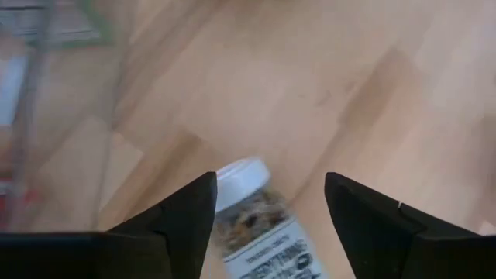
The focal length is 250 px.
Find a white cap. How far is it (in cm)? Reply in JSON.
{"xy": [243, 177], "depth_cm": 12.7}
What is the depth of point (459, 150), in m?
0.192
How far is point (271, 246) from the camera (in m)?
0.120
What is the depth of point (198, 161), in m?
0.156
